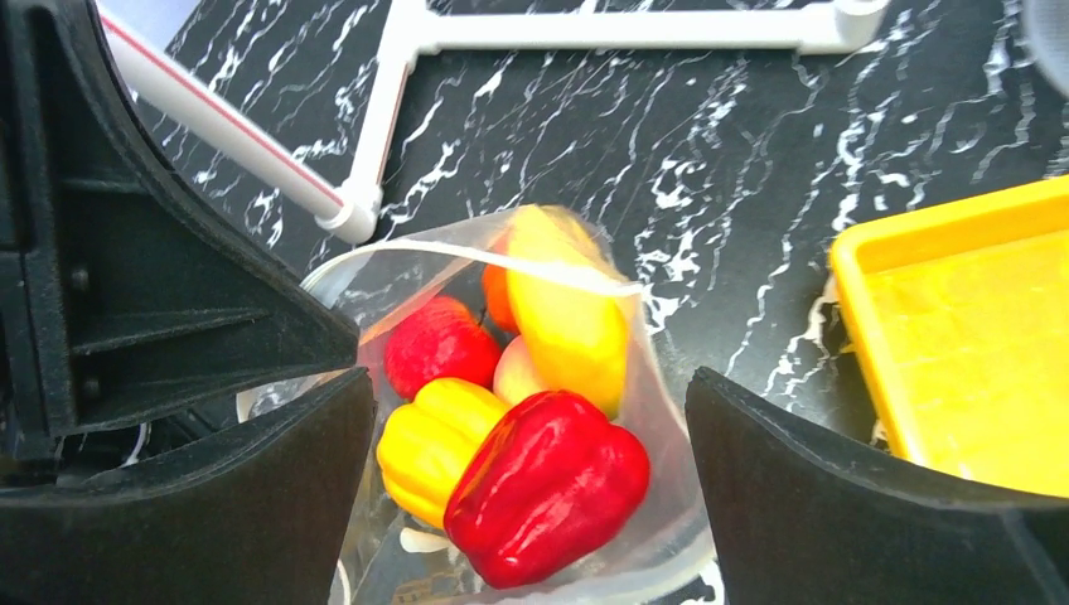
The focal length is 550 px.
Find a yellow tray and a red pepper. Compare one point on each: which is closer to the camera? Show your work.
Yellow tray: at (952, 270), depth ≈ 34.6 cm
Red pepper: at (547, 497), depth ≈ 23.0 cm
Compare the depths: 23.0 < 34.6
Answer: red pepper
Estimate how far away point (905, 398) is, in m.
0.28
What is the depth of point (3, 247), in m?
0.11
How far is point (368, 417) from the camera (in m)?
0.15
